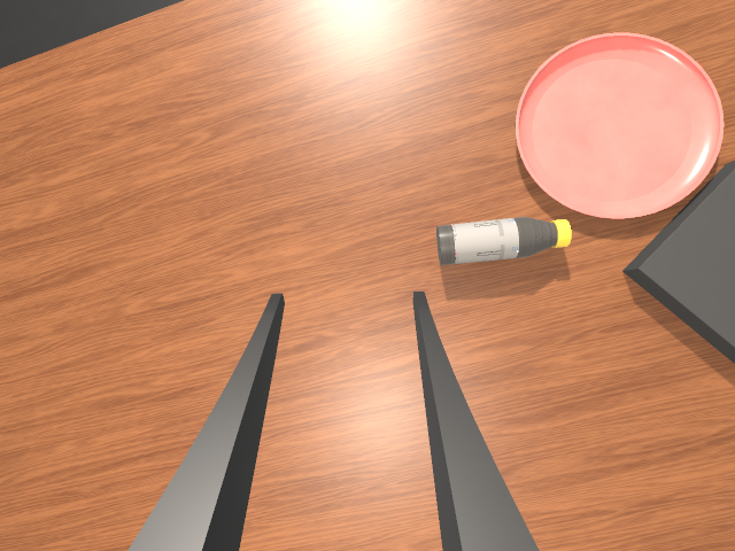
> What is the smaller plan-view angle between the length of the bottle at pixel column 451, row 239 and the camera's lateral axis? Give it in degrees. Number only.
5
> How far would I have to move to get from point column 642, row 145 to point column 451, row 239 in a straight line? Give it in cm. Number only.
24.6
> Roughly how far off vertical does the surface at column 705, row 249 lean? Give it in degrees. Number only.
90
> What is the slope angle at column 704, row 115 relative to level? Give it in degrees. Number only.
27
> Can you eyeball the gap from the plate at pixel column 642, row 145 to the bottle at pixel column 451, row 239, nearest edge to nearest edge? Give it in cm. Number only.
1.7
